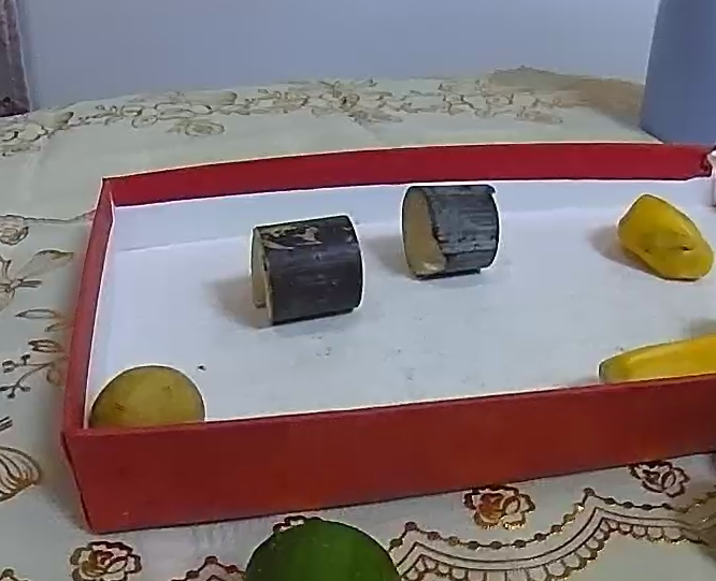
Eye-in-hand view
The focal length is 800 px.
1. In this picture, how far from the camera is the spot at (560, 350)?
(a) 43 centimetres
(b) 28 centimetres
b
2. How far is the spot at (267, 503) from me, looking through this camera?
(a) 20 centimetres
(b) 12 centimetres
a
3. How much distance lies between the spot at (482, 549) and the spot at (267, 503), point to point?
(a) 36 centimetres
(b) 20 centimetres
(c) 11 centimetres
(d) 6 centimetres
d
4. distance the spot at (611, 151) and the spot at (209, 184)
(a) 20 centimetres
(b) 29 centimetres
a
